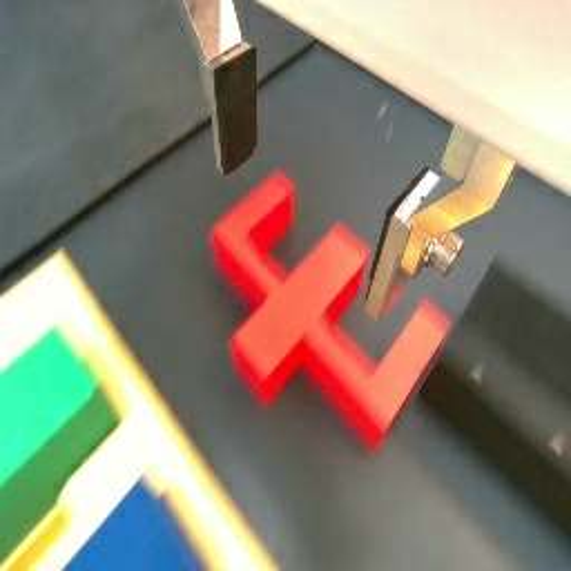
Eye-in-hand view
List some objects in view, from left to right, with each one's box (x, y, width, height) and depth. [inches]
- green block: [0, 330, 118, 232], 5.6 in
- blue block: [67, 482, 138, 89], 4.8 in
- red plastic block: [212, 174, 239, 274], 8.6 in
- black plastic part: [422, 263, 149, 270], 9.0 in

